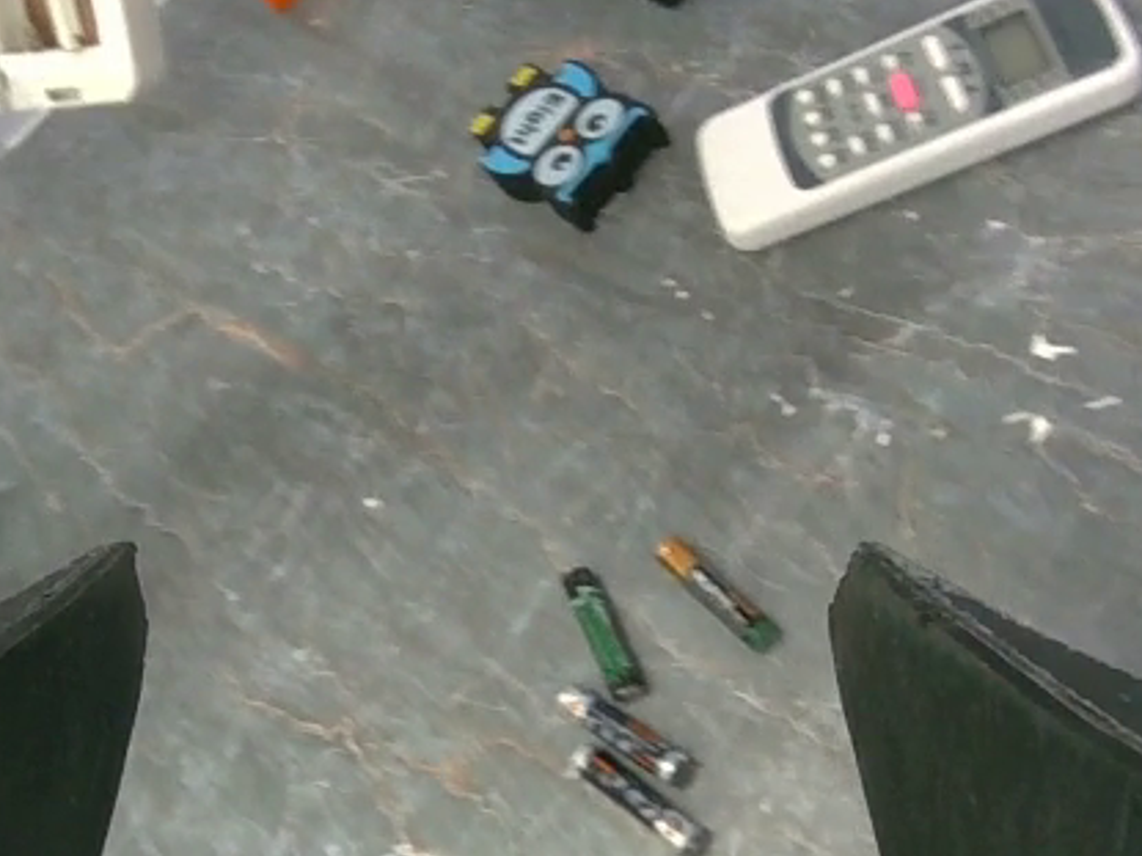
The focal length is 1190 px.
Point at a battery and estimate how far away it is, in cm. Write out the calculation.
Position in the image: (736, 612)
Endpoints: (662, 542), (771, 643)
Apparent span = sqrt((771 - 662)^2 + (643 - 542)^2) = 149 px
True span: about 4.4 cm
Depth = focal length * true span / apparent span = 1190 * 4.4 / 149 = 35.1 cm
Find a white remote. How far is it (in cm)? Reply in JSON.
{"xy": [1005, 70], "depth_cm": 36.4}
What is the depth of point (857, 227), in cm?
38.4
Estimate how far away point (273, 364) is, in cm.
48.5
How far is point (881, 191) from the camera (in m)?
0.376
